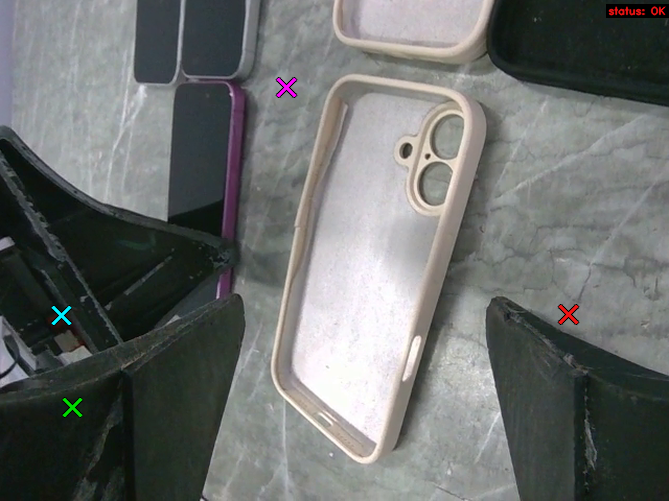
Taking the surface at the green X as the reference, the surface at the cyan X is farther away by 13.4 centimeters.
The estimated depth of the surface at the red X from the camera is 13.6 centimeters.
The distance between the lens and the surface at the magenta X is 23.0 centimeters.
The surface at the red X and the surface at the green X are 12.9 centimeters apart.
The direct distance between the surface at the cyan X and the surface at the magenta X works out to 14.6 centimeters.
